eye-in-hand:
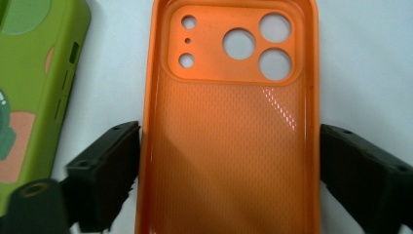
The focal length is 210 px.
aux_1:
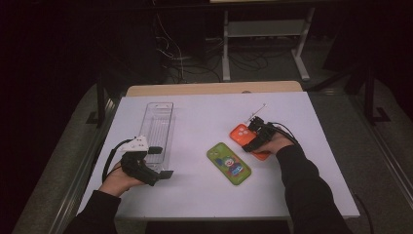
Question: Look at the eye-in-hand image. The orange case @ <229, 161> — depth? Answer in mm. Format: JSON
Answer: {"estimate_mm": 86}

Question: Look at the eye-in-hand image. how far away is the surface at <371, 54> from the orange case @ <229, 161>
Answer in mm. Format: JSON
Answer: {"estimate_mm": 91}

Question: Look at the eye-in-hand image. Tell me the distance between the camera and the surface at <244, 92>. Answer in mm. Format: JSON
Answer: {"estimate_mm": 90}

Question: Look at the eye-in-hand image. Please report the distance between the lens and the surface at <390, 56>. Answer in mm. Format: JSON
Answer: {"estimate_mm": 105}

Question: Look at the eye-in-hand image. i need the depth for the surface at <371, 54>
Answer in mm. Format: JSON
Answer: {"estimate_mm": 105}

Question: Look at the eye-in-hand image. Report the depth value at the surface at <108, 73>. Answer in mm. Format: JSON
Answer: {"estimate_mm": 107}

